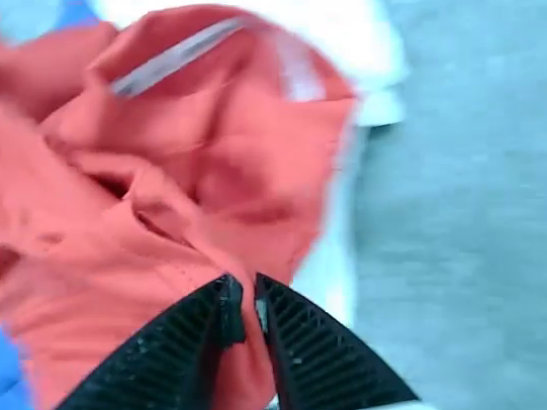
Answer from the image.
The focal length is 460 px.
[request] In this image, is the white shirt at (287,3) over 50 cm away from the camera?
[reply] no
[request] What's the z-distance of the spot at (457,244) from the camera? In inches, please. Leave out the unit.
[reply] 8.5
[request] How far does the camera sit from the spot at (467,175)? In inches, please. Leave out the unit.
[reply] 8.5
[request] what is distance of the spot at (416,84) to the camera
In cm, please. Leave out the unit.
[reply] 22.0
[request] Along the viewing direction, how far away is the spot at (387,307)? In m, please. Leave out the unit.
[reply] 0.215
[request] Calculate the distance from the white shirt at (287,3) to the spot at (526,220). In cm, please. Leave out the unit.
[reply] 14.9
